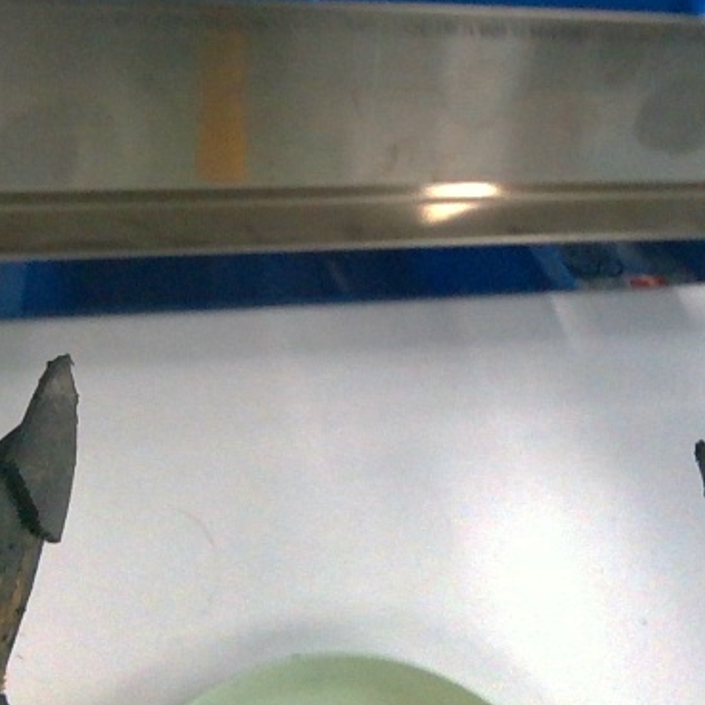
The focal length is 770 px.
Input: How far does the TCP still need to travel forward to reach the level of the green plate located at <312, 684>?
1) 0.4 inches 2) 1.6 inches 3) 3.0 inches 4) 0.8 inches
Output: 3
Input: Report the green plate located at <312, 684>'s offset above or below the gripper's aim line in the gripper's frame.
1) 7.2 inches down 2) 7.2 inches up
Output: 1
